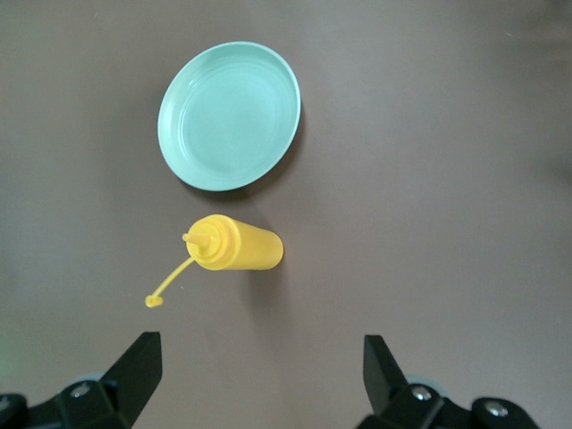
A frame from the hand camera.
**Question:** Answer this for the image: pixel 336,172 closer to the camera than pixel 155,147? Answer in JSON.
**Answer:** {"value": true}

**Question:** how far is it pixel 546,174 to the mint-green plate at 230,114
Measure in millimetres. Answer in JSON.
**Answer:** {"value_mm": 370}

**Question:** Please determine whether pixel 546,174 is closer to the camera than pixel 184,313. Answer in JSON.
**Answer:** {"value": true}

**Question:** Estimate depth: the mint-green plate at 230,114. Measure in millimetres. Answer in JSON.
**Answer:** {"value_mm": 459}

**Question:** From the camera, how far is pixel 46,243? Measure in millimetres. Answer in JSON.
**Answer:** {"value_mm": 527}

